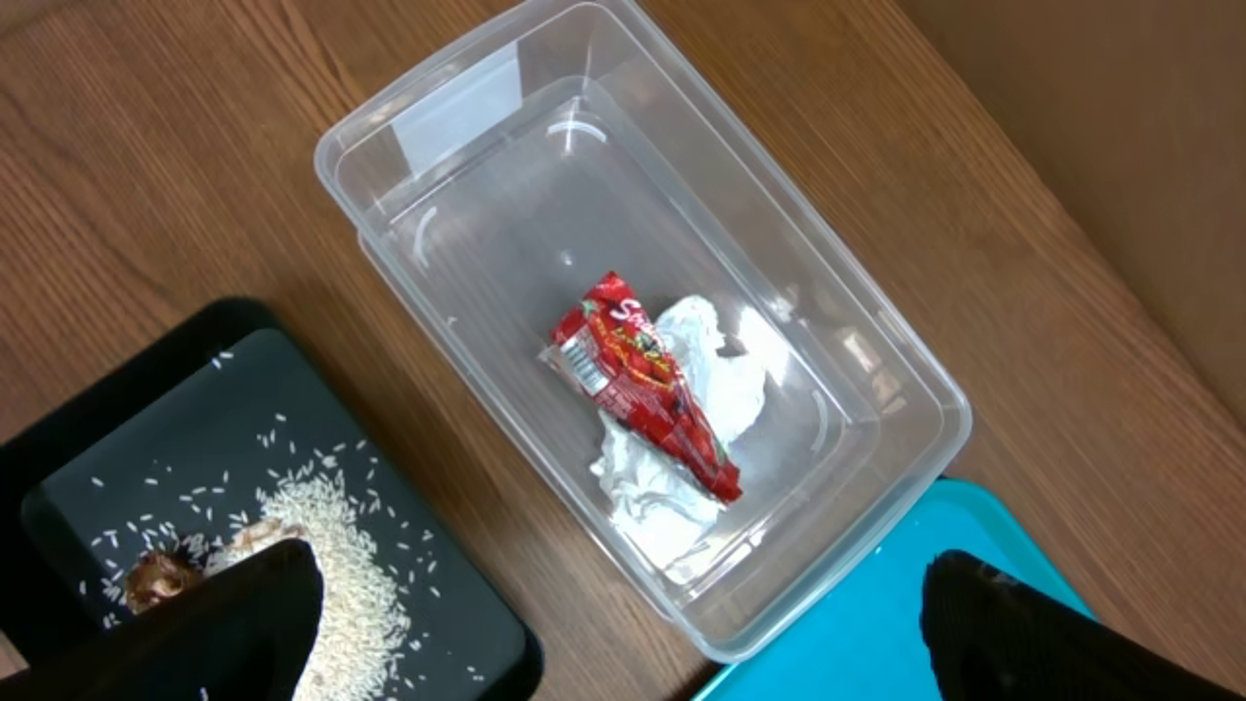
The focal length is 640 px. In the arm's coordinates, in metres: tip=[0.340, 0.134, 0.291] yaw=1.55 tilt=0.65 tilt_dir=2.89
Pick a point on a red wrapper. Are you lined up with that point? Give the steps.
Red wrapper: pixel (616, 361)
Spot straight below the gripper: (538, 492)
Gap right in the picture ≈ 0.036 m
Gap up in the picture ≈ 0.071 m
Picture right, in the arm's axes = (cos(yaw), sin(yaw)) = (cos(1.55), sin(1.55)) = (0.021, 1.000)
Picture up, in the arm's axes = (-sin(yaw), cos(yaw)) = (-1.000, 0.021)
Move = gap right × picture right + gap up × picture up = 0.036 × (0.021, 1.000) + 0.071 × (-1.000, 0.021) = (-0.070, 0.037) m
Target = tip + move = (0.340, 0.134) + (-0.070, 0.037) = (0.270, 0.171) m
Length of the move = √((-0.070)² + 0.037²) = 0.079 m
Lined up (within 0.02 m)? 0.079 ≥ 0.02, so no
